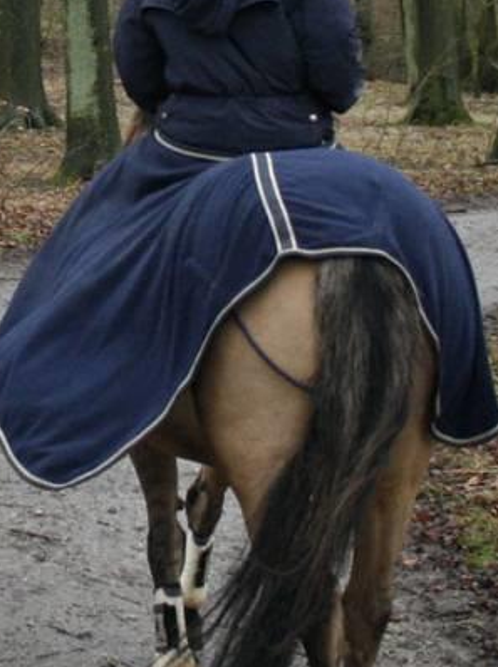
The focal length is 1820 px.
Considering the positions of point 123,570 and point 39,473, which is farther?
point 123,570

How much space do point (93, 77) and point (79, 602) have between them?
10297 mm

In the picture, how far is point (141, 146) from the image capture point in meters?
4.49

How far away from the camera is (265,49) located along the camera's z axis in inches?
168

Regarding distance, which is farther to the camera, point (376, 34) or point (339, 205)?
point (376, 34)

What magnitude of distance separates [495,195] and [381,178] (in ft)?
43.4

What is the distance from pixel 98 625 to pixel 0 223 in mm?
8870

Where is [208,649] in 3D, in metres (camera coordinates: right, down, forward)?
(-0.11, 0.89, 5.30)

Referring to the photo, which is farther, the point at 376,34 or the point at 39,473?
the point at 376,34

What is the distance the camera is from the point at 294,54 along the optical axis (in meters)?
4.28

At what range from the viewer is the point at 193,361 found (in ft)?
12.9

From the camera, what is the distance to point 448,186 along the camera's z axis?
17.2m

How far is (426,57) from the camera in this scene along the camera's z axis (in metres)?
23.1

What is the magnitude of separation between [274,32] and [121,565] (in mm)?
2515

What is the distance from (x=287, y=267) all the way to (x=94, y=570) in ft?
8.32

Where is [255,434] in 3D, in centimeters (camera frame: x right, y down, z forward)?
(1, 21, 391)

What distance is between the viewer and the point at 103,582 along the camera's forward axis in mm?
6004

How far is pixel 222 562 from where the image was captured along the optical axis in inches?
253

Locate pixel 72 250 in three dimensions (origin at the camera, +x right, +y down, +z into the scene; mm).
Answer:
(-430, -203, 4477)

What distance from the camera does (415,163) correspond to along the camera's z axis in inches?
746

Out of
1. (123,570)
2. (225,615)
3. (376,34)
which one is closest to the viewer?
(225,615)

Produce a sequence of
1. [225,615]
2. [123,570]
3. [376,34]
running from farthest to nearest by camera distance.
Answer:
[376,34], [123,570], [225,615]

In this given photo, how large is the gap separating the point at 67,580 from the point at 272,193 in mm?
2433
